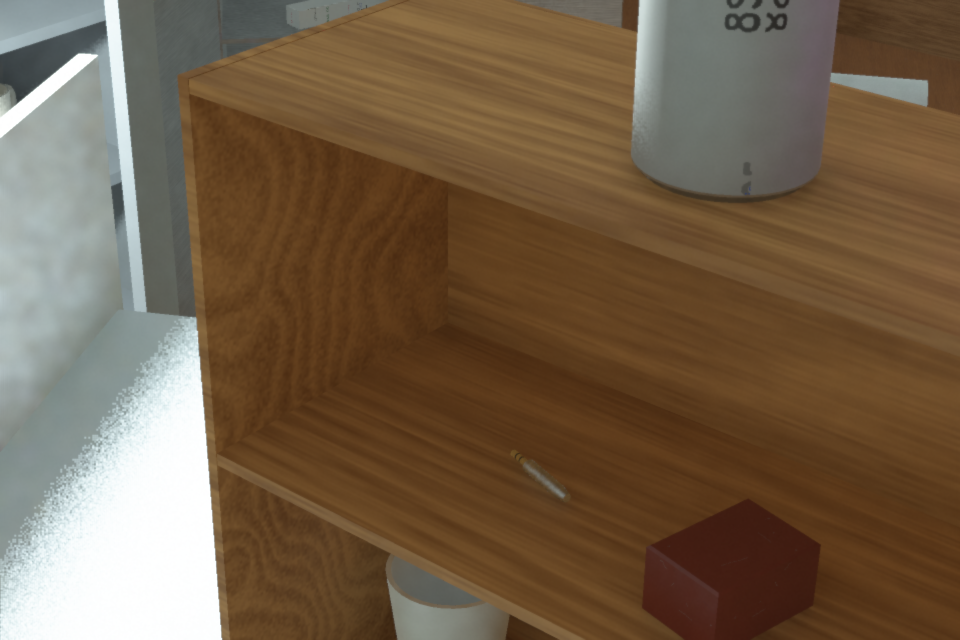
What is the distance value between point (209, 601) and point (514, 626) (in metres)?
0.432

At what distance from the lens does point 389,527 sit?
796 millimetres

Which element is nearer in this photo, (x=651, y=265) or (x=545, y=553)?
(x=545, y=553)

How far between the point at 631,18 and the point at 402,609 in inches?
173.29

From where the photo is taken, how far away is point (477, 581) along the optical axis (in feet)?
2.496

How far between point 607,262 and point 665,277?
3.6cm

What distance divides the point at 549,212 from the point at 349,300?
0.267 meters

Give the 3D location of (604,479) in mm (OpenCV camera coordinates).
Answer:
(61, 78, 834)

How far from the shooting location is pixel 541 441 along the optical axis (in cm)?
86.3

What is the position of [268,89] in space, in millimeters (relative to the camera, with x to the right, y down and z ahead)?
(-93, -101, 747)

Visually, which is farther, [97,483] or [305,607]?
[97,483]

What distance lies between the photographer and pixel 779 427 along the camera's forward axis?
848 millimetres

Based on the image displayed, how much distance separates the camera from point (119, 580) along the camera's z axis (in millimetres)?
1414

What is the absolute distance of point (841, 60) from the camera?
486.1 centimetres

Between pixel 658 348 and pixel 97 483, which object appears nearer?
pixel 658 348

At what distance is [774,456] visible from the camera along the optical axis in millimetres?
853

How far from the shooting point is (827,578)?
765 millimetres
